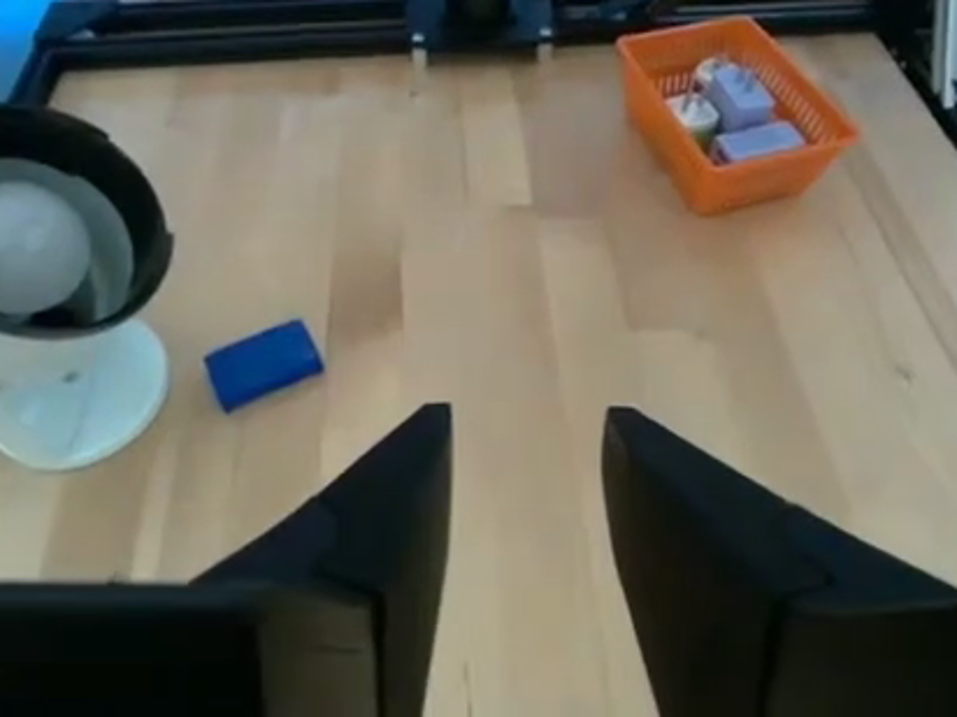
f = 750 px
| the blue block seen at (265,360) separation from fingertips | 14.0 inches |
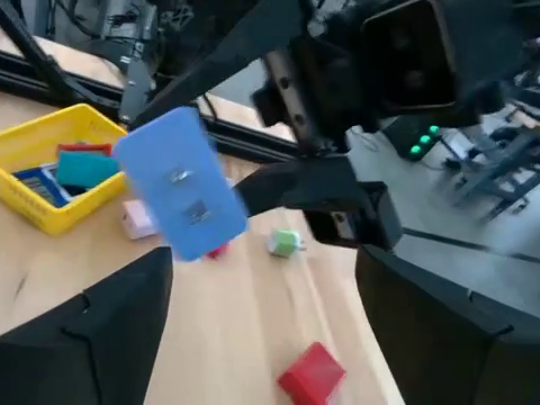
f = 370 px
| the yellow tray seen at (16,150) separation from fingertips | 14.5 inches |
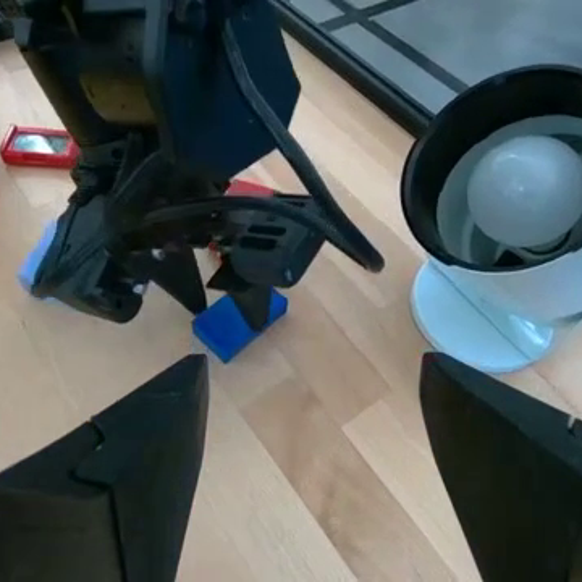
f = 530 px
| the blue block seen at (225,332) separation from fingertips | 9.9 inches |
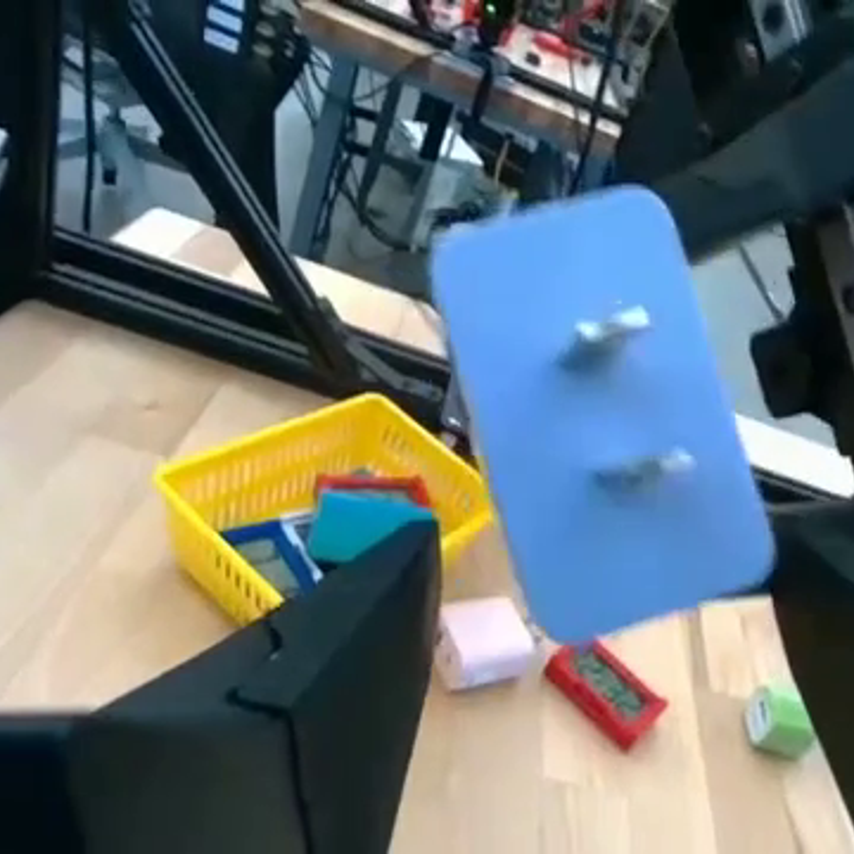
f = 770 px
| the yellow tray seen at (238,485) separation from fingertips | 13.4 inches |
